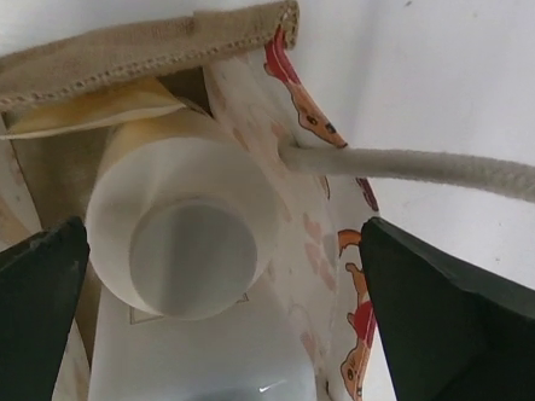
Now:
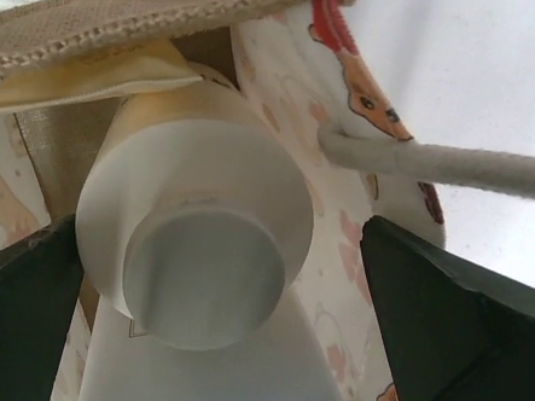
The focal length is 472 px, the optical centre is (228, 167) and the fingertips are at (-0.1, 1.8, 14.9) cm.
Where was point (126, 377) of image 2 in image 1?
[130, 352]
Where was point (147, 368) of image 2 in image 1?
[148, 345]
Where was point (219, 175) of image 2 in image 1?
[202, 180]
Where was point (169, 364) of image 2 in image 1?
[165, 338]
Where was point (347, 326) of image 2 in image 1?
[314, 313]
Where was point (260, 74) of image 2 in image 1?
[230, 102]
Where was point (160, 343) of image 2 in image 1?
[158, 320]
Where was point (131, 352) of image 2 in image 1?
[132, 334]
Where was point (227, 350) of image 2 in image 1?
[214, 321]
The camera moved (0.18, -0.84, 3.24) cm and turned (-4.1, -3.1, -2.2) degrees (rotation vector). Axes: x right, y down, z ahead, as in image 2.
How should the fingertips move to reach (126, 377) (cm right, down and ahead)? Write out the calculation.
Same point in image 1: (130, 352)
Lens distortion: small
Without the rotation = (130, 352) rotated by (4.1, 3.1, 2.2) degrees = (152, 309)
Disparity in y = 309 - 377 = -68 px
Pixels from centre = 309 - 167 = 142 px
Depth = (focal length × move down - pixels from centre × move ahead) / disparity = (472 × (-0.84) - 142 × 3.24) / (-68) = (-396.48 - 460.08) / (-68) = -856.56 / (-68) = 12.6 cm
Right of the camera = (x - centre x) × depth / focal length = (126 - 228) × 12.6 / 472 = -2.7 cm
Down from the camera = (y - centre y) × depth / focal length = (377 - 167) × 12.6 / 472 = 5.6 cm
From the fingertips = (right, down, depth) - fingertips = (-2.7, 5.6, 12.6) - (-0.1, 1.8, 14.9) = (-2.6, 3.8, -2.3) cm
Between the fingers? maybe
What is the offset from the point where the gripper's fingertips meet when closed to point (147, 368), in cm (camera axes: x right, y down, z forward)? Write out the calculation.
Same point in image 1: (148, 345)
Lens distortion: small
Without the rotation = (148, 345) rotated by (4.1, 3.1, 2.2) degrees = (170, 304)
Disparity in y = 304 - 368 = -64 px
Pixels from centre = 304 - 167 = 137 px
Depth = (focal length × move down - pixels from centre × move ahead) / disparity = (472 × (-0.84) - 137 × 3.24) / (-64) = (-396.48 - 443.88) / (-64) = -840.36 / (-64) = 13.1 cm
Right of the camera = (x - centre x) × depth / focal length = (147 - 228) × 13.1 / 472 = -2.2 cm
Down from the camera = (y - centre y) × depth / focal length = (368 - 167) × 13.1 / 472 = 5.6 cm
From the fingertips = (right, down, depth) - fingertips = (-2.2, 5.6, 13.1) - (-0.1, 1.8, 14.9) = (-2.1, 3.8, -1.8) cm
Between the fingers? maybe
